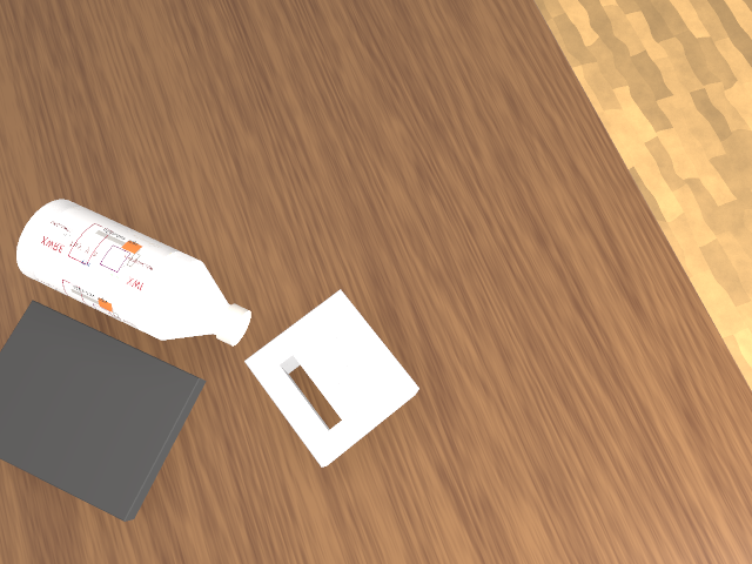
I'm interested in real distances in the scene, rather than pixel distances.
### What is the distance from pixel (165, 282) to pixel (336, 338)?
13.2 cm

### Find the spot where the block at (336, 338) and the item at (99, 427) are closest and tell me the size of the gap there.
4.1 cm

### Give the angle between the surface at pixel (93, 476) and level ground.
0°

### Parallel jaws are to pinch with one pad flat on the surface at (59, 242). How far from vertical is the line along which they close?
5°

